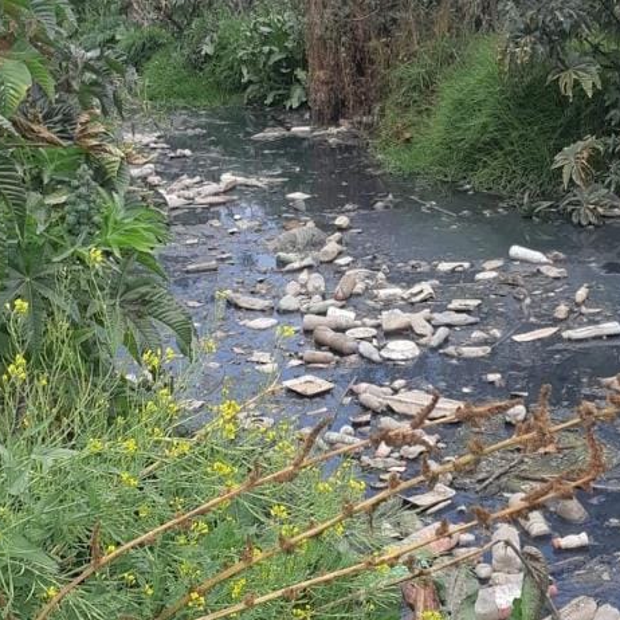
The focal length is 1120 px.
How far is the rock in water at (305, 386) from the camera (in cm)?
427.3
